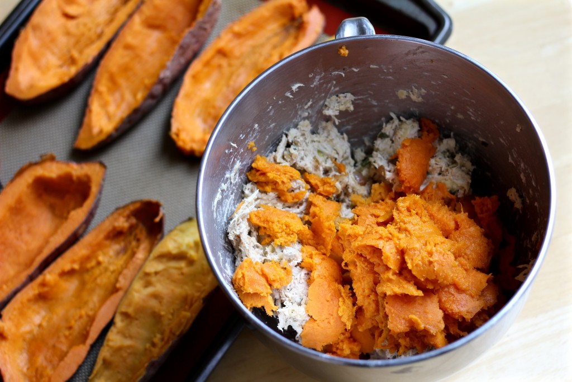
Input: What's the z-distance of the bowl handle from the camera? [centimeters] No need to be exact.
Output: 51 cm.
